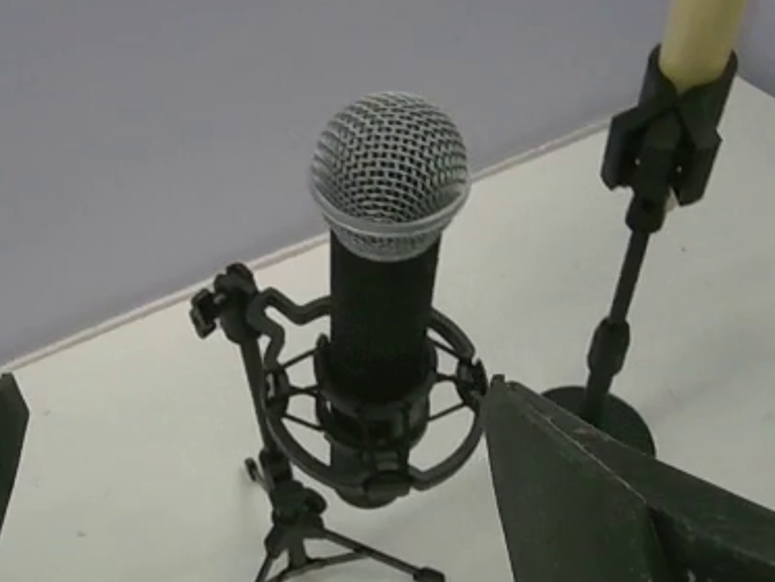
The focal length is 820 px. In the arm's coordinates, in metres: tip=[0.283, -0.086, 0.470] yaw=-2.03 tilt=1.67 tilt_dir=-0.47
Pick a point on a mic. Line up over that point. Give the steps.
Mic: pixel (389, 181)
Going straight down, the gripper lands: below the image
Gap right in the image ~ 0.034 m
Gap up in the image ~ 0.108 m
Image right, in the arm's axes = (cos(yaw), sin(yaw)) = (cos(-2.03), sin(-2.03)) = (-0.443, -0.896)
Image up, in the arm's axes = (-sin(yaw), cos(yaw)) = (0.896, -0.443)
Move = gap right * image right + gap up * image up = 0.034 * (-0.443, -0.896) + 0.108 * (0.896, -0.443) = (0.082, -0.078) m
Target = tip + move = (0.283, -0.086) + (0.082, -0.078) = (0.365, -0.164) m
Distance to move = sqrt(0.082**2 + (-0.078)**2) = 0.113 m
Lined up to begin with (within 0.02 m)? 0.113 >= 0.02, so no
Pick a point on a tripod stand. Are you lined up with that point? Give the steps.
Tripod stand: pixel (223, 306)
Going straight down, the gripper lands: below the image
Gap right in the image ~ -0.039 m
Gap up in the image ~ 0.172 m
Image right, in the arm's axes = (cos(yaw), sin(yaw)) = (cos(-2.03), sin(-2.03)) = (-0.443, -0.896)
Image up, in the arm's axes = (-sin(yaw), cos(yaw)) = (0.896, -0.443)
Move = gap right * image right + gap up * image up = -0.039 * (-0.443, -0.896) + 0.172 * (0.896, -0.443) = (0.171, -0.041) m
Target = tip + move = (0.283, -0.086) + (0.171, -0.041) = (0.454, -0.127) m
Distance to move = sqrt(0.171**2 + (-0.041)**2) = 0.176 m
Lined up (within 0.02 m)? 0.176 >= 0.02, so no
